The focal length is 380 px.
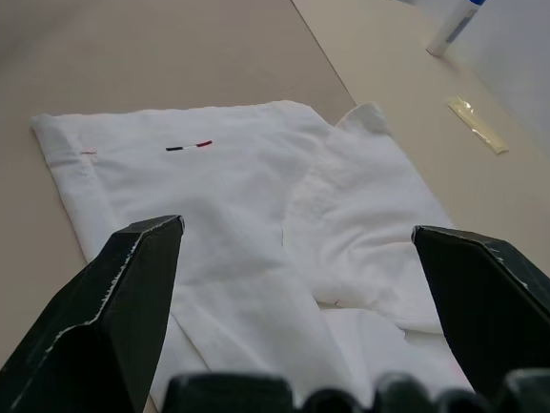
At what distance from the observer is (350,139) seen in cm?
39.3

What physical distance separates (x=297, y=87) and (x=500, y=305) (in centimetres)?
39.0

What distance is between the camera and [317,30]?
0.555 meters

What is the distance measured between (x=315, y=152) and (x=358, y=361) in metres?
0.194

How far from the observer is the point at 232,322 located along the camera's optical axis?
205mm

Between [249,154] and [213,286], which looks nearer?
[213,286]

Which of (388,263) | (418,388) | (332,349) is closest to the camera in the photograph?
(418,388)

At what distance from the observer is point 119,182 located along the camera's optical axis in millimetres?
236

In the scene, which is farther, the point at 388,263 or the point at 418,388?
the point at 388,263

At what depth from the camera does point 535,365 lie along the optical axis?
6.0 centimetres

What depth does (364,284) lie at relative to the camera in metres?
0.268

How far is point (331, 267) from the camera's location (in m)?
0.269

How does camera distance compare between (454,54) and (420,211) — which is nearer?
(420,211)

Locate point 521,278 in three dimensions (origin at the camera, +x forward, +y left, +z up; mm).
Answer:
(64, -43, -12)

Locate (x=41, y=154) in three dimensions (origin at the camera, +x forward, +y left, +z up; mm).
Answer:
(238, 149, 34)

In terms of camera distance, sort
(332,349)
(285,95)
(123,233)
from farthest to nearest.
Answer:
(285,95), (332,349), (123,233)

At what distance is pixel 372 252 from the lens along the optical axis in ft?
0.985

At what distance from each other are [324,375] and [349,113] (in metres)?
0.294

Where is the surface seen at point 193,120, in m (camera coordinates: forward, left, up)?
(0.313, 0.067, 0.071)

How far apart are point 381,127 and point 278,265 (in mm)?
255

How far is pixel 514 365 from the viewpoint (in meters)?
0.064

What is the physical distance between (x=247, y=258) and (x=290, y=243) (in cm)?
4.1

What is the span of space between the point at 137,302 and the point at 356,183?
0.293m
